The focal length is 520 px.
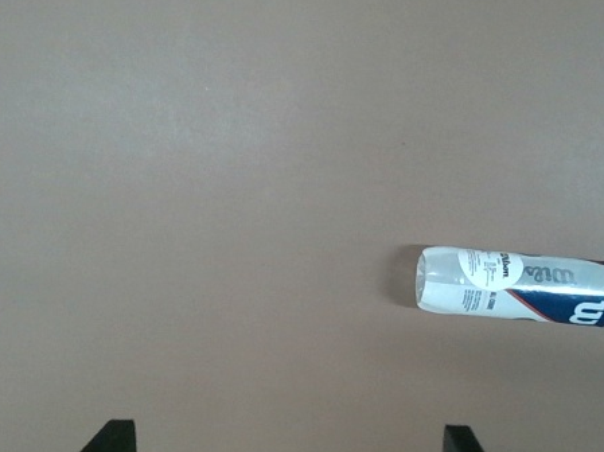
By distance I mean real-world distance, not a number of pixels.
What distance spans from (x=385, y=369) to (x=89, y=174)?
42.7cm

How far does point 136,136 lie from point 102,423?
1.190 ft

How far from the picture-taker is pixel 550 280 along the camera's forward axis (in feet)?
1.766

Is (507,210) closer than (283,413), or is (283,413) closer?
(507,210)

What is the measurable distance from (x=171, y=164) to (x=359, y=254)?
0.807 feet

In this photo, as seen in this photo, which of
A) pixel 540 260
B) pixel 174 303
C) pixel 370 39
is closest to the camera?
pixel 540 260

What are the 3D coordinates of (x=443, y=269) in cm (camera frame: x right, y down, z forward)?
(15.1, 4.7, 54.9)

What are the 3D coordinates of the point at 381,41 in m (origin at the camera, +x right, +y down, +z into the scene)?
(0.090, -0.208, 0.596)

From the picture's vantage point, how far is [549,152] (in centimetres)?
59.4

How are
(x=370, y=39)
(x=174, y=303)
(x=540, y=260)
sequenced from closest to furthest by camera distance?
(x=540, y=260)
(x=370, y=39)
(x=174, y=303)

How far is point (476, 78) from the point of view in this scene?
593 millimetres

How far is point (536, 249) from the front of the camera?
60.4cm

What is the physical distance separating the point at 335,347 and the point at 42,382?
37.5 centimetres

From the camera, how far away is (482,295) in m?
0.541

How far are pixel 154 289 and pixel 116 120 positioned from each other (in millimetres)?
205

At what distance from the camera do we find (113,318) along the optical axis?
25.43 inches

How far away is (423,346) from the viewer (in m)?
0.623

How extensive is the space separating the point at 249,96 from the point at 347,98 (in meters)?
0.113

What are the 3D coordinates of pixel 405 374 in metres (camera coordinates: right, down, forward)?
(0.128, 0.183, 0.627)

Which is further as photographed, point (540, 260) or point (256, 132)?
point (256, 132)

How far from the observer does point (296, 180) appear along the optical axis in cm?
61.6

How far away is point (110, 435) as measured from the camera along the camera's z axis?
0.138 m
